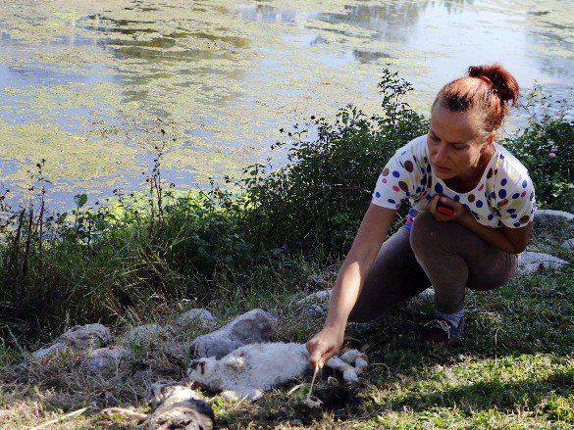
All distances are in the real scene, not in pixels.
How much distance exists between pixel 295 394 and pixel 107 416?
0.63 m

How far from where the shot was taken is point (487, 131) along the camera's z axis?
8.57ft

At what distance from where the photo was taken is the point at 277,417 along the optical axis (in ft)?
8.45

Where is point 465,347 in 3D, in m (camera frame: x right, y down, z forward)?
(0.71, 0.53, 3.10)

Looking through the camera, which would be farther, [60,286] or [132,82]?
[132,82]

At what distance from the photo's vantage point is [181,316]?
359 cm

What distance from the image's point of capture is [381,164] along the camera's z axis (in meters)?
4.80

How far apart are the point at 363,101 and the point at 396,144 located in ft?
10.9

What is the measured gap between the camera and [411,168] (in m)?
2.76

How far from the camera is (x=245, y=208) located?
4.84 meters

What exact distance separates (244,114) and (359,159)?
9.79 ft

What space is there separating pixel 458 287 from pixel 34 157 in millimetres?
4291

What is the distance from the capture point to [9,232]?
4.15 meters

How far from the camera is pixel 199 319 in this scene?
345 cm

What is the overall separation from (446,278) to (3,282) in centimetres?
220

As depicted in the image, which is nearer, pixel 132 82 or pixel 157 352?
pixel 157 352

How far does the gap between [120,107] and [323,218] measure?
3.36 metres

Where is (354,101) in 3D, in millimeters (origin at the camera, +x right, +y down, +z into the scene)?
(705, -1185, 8171)

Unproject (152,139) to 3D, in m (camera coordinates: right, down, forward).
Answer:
(-1.16, -0.65, 6.80)

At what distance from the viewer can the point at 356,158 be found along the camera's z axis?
15.8ft

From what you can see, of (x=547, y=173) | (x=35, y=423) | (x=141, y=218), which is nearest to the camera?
(x=35, y=423)

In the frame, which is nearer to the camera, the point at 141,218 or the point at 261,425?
the point at 261,425

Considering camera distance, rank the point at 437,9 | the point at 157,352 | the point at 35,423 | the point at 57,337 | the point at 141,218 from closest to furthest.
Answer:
the point at 35,423
the point at 157,352
the point at 57,337
the point at 141,218
the point at 437,9
